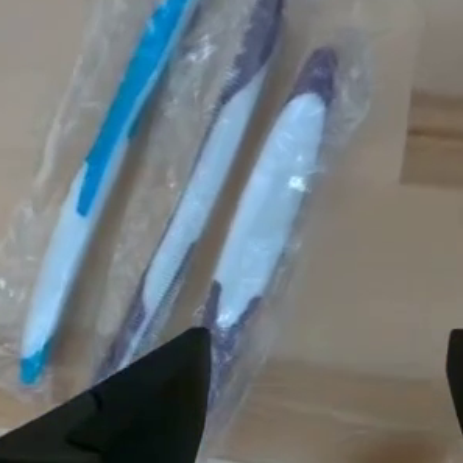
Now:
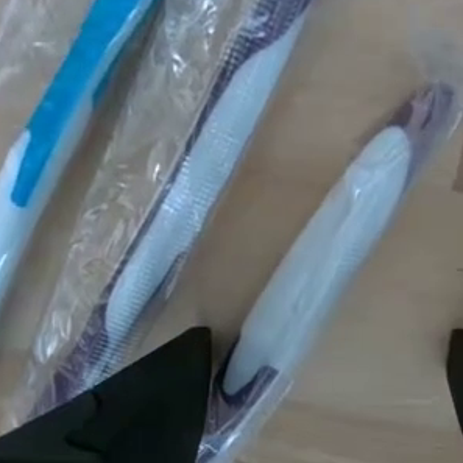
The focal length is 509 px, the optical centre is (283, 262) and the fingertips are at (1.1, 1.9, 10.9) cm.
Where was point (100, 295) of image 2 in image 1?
[139, 279]
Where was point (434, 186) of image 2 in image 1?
[382, 181]
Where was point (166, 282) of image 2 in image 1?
[183, 266]
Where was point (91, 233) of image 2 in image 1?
[131, 236]
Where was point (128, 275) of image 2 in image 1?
[157, 262]
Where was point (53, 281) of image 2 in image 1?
[107, 274]
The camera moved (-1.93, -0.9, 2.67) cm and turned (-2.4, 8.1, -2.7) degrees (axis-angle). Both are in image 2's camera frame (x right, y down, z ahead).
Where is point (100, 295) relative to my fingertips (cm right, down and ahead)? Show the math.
In image 1: (139, 279)
Lens distortion: small
Corrected for the turn = (139, 279) rotated by (2.4, -8.1, 2.7) degrees = (57, 249)
Shift in y = 249 - 295 = -46 px
Pixels from centre = 249 - 262 = -13 px
Depth = (focal length * move down - pixels from centre * move ahead) / shift = (509 * (-0.9) - (-13) * 2.67) / (-46) = (-458.1 - (-34.71)) / (-46) = -423.39 / (-46) = 9.2 cm
Right of the camera = (x - centre x) * depth / focal length = (100 - 283) * 9.2 / 509 = -3.3 cm
Down from the camera = (y - centre y) * depth / focal length = (295 - 262) * 9.2 / 509 = 0.6 cm
Offset = (right, down, depth) - fingertips = (-3.3, 0.6, 9.2) - (1.1, 1.9, 10.9) = (-4.4, -1.3, -1.7) cm
If I closed now, would that point be between the fingertips? maybe
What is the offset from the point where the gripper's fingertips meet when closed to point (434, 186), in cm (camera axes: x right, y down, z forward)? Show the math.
In image 1: (382, 181)
Lens distortion: small
Corrected for the turn = (382, 181) rotated by (2.4, -8.1, 2.7) degrees = (313, 164)
Shift in x = 313 - 434 = -121 px
Pixels from centre = 313 - 283 = 30 px
Depth = (focal length * move right - pixels from centre * move ahead) / shift = (509 * (-1.93) - 30 * 2.67) / (-121) = (-982.37 - 80.1) / (-121) = -1062.47 / (-121) = 8.8 cm
Right of the camera = (x - centre x) * depth / focal length = (434 - 283) * 8.8 / 509 = 2.6 cm
Down from the camera = (y - centre y) * depth / focal length = (186 - 262) * 8.8 / 509 = -1.3 cm
Offset = (right, down, depth) - fingertips = (2.6, -1.3, 8.8) - (1.1, 1.9, 10.9) = (1.5, -3.2, -2.1) cm
If I closed now, would that point be between the fingertips? no
